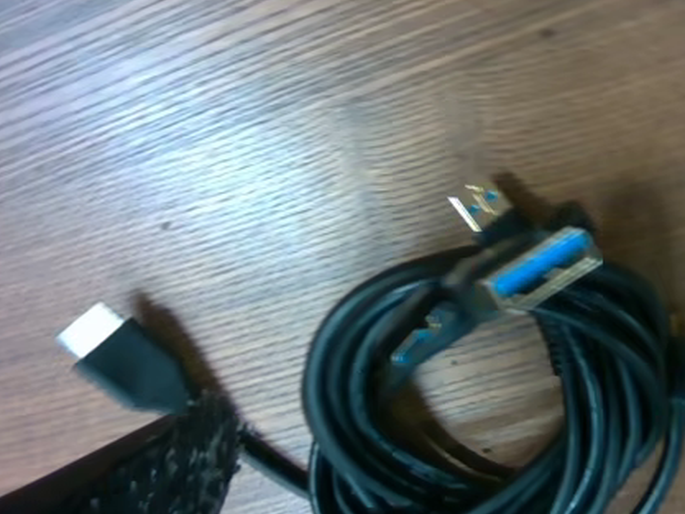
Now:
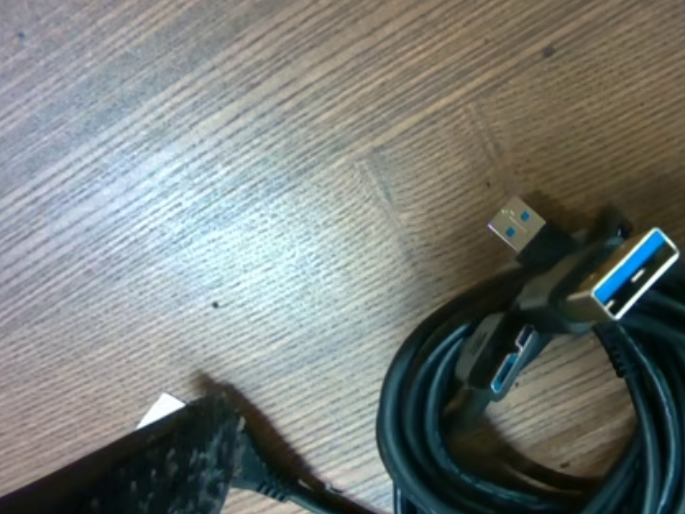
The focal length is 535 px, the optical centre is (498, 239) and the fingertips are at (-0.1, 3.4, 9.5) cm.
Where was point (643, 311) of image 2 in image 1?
[585, 312]
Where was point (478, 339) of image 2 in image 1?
[402, 309]
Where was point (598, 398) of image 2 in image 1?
[533, 391]
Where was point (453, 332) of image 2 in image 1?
[388, 299]
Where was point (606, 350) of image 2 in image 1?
[548, 345]
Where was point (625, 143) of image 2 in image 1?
[607, 143]
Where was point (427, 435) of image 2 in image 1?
[350, 397]
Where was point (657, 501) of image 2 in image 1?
[568, 503]
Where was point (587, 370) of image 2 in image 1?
[527, 361]
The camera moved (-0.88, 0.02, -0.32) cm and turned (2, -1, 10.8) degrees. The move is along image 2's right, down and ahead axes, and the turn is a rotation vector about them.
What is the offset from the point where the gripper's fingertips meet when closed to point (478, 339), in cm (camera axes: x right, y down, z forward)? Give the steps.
Same point in image 1: (402, 309)
Lens distortion: small
Without the rotation = (402, 309) rotated by (-2, 1, -10.8) degrees = (428, 344)
Parallax in x = 428 - 478 = -50 px
Pixels from centre = 428 - 498 = -70 px
Depth = (focal length · move right - pixels from centre · move ahead) / parallax = (535 · (-0.88) - (-70) · (-0.32)) / (-50) = (-470.8 - 22.4) / (-50) = -493.2 / (-50) = 9.9 cm
Right of the camera = (x - centre x) · depth / focal length = (478 - 498) · 9.9 / 535 = -0.4 cm
Down from the camera = (y - centre y) · depth / focal length = (339 - 239) · 9.9 / 535 = 1.9 cm
From the fingertips = (right, down, depth) - fingertips = (-0.4, 1.9, 9.9) - (-0.1, 3.4, 9.5) = (-0.3, -1.5, 0.4) cm
Between the fingers? maybe
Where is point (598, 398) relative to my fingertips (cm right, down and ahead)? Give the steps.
Same point in image 1: (533, 391)
Lens distortion: small
Without the rotation = (533, 391) rotated by (-2, 1, -10.8) degrees = (573, 401)
Parallax in x = 573 - 598 = -25 px
Pixels from centre = 573 - 498 = 75 px
Depth = (focal length · move right - pixels from centre · move ahead) / parallax = (535 · (-0.88) - 75 · (-0.32)) / (-25) = (-470.8 - (-24)) / (-25) = -446.8 / (-25) = 17.9 cm
Right of the camera = (x - centre x) · depth / focal length = (598 - 498) · 17.9 / 535 = 3.3 cm
Down from the camera = (y - centre y) · depth / focal length = (398 - 239) · 17.9 / 535 = 5.3 cm
From the fingertips = (right, down, depth) - fingertips = (3.3, 5.3, 17.9) - (-0.1, 3.4, 9.5) = (3.4, 1.9, 8.4) cm
Between the fingers? no
